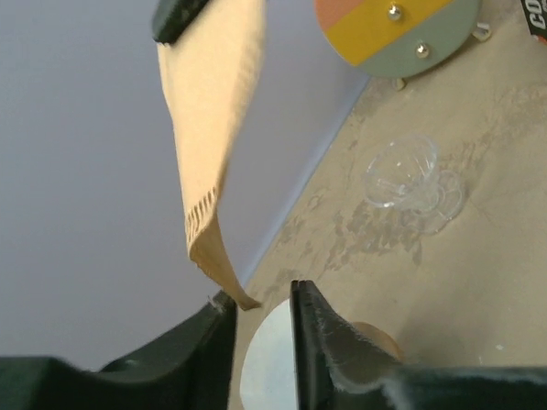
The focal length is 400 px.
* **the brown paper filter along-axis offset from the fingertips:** 0.4 inches
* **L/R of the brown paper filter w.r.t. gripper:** Left
